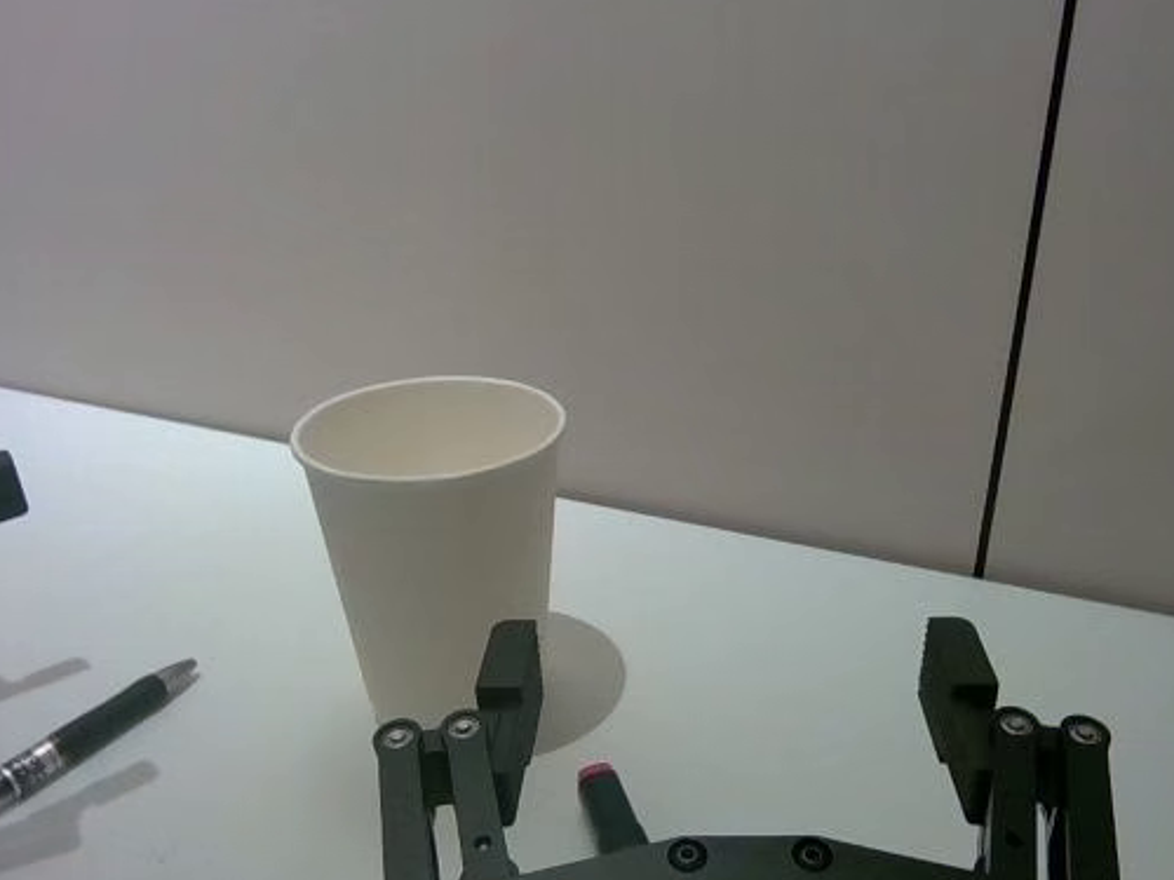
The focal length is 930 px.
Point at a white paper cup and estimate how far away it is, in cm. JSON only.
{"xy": [374, 449], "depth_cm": 33.5}
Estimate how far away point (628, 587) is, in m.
0.43
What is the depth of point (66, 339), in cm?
61.6
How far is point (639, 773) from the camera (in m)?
0.32
